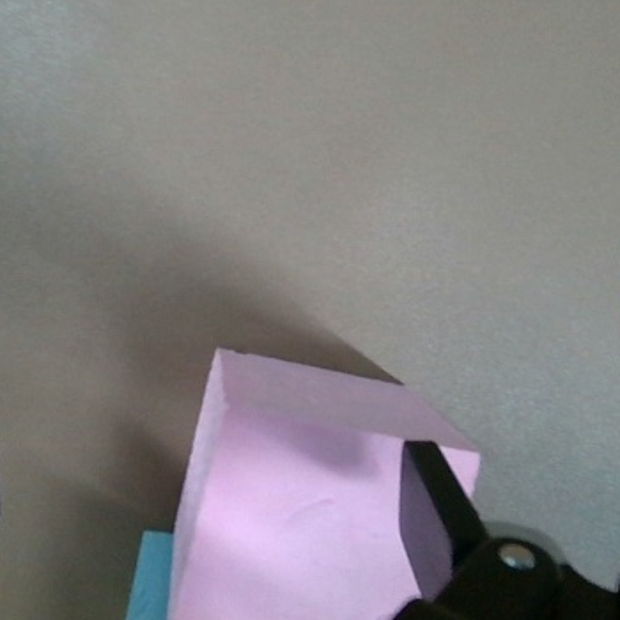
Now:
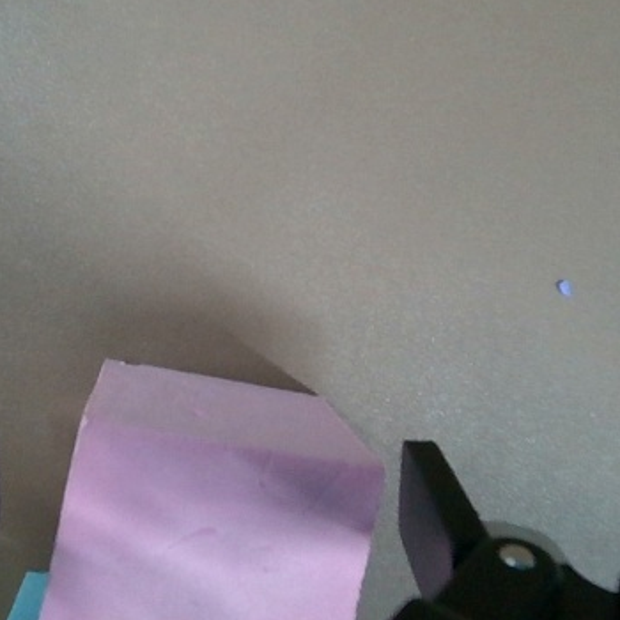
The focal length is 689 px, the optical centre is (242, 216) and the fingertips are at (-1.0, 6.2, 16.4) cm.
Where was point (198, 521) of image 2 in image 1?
[318, 493]
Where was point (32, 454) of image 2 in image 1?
[153, 429]
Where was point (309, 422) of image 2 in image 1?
[405, 409]
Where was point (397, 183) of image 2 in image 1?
[482, 195]
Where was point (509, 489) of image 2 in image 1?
[575, 475]
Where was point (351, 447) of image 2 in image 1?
[445, 432]
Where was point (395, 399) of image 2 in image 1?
[474, 391]
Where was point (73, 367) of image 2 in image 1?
[186, 354]
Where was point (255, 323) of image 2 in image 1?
[348, 320]
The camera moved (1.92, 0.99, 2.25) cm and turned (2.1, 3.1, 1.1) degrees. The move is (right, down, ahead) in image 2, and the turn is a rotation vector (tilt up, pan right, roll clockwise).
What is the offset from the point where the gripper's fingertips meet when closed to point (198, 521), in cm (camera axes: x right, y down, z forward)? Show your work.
Same point in image 1: (318, 493)
Lens distortion: small
Without the rotation = (318, 493) rotated by (-2.1, -3.1, -1.1) degrees = (287, 520)
Parallax in x = 287 - 198 = 89 px
Pixels from centre = 287 - 242 = 45 px
Depth = (focal length × move right - pixels from centre × move ahead) / parallax = (689 × 1.92 - 45 × 2.25) / 89 = (1322.88 - 101.25) / 89 = 1221.63 / 89 = 13.7 cm
Right of the camera = (x - centre x) × depth / focal length = (198 - 242) × 13.7 / 689 = -0.9 cm
Down from the camera = (y - centre y) × depth / focal length = (521 - 216) × 13.7 / 689 = 6.1 cm
From the fingertips = (right, down, depth) - fingertips = (-0.9, 6.1, 13.7) - (-1.0, 6.2, 16.4) = (0.1, -0.1, -2.7) cm
Between the fingers? maybe
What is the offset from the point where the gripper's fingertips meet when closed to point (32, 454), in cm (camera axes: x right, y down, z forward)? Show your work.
Same point in image 1: (153, 429)
Lens distortion: small
Without the rotation = (153, 429) rotated by (-2.1, -3.1, -1.1) degrees = (118, 461)
Parallax in x = 118 - 32 = 86 px
Pixels from centre = 118 - 242 = -124 px
Depth = (focal length × move right - pixels from centre × move ahead) / parallax = (689 × 1.92 - (-124) × 2.25) / 86 = (1322.88 - (-279)) / 86 = 1601.88 / 86 = 18.6 cm
Right of the camera = (x - centre x) × depth / focal length = (32 - 242) × 18.6 / 689 = -5.7 cm
Down from the camera = (y - centre y) × depth / focal length = (454 - 216) × 18.6 / 689 = 6.4 cm
From the fingertips = (right, down, depth) - fingertips = (-5.7, 6.4, 18.6) - (-1.0, 6.2, 16.4) = (-4.7, 0.2, 2.2) cm
Between the fingers? no
